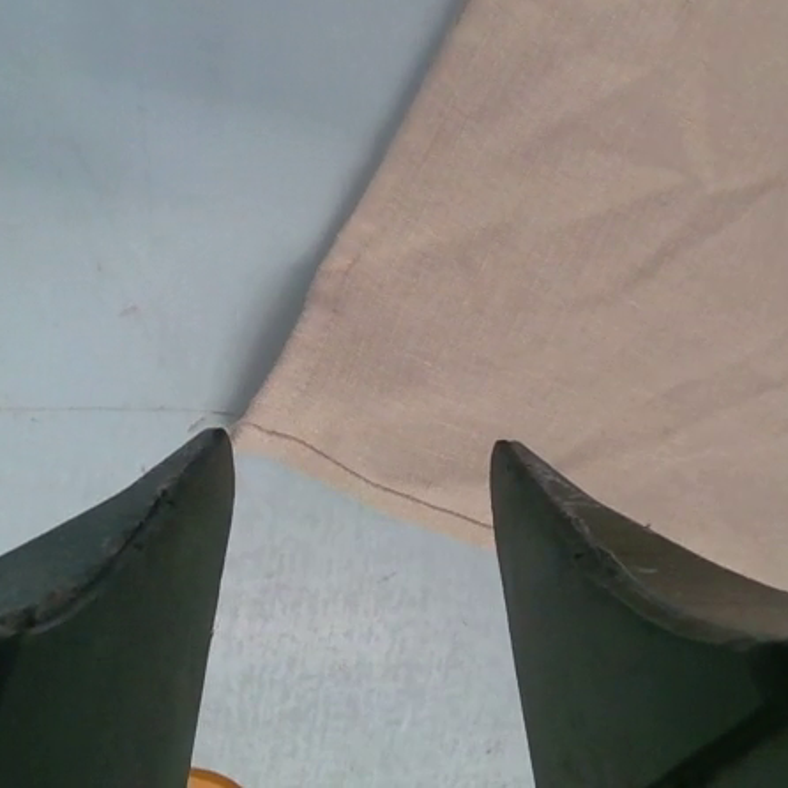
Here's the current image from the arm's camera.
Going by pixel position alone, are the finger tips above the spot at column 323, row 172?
No.

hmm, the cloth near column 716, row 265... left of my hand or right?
The lateral correction needed for the cloth near column 716, row 265 is to the right.

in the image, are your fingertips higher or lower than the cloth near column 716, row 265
In the image, the fingertips appear lower than the cloth near column 716, row 265.

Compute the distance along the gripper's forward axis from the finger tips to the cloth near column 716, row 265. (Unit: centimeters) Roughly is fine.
Along the tool axis, the cloth near column 716, row 265 sits beyond the tool tip by 11 cm.

